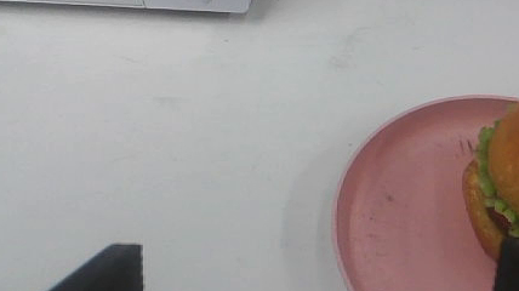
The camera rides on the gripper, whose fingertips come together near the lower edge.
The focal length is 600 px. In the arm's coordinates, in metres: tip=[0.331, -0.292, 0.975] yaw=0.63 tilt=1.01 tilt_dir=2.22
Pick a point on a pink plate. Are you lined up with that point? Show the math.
Pink plate: at (415, 250)
Where the gripper would land if it went straight down: below the picture
Gap right in the picture ~ 0.060 m
Gap up in the picture ~ 0.122 m
Picture right, in the arm's axes = (cos(yaw), sin(yaw)) = (cos(0.63), sin(0.63)) = (0.808, 0.589)
Picture up, in the arm's axes = (-sin(yaw), cos(yaw)) = (-0.589, 0.808)
Move = gap right * picture right + gap up * picture up = 0.060 * (0.808, 0.589) + 0.122 * (-0.589, 0.808) = (-0.023, 0.134) m
Target = tip + move = (0.331, -0.292) + (-0.023, 0.134) = (0.308, -0.158) m
Length of the move = sqrt((-0.023)**2 + 0.134**2) = 0.136 m
Lined up (within 0.02 m)? 0.136 >= 0.02, so no
